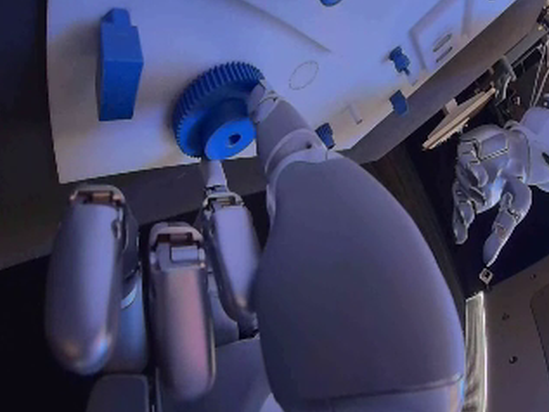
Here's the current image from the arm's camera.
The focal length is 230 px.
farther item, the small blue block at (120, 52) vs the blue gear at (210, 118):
The blue gear.
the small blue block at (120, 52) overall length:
3 centimetres.
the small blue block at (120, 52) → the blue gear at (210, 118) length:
6 centimetres.
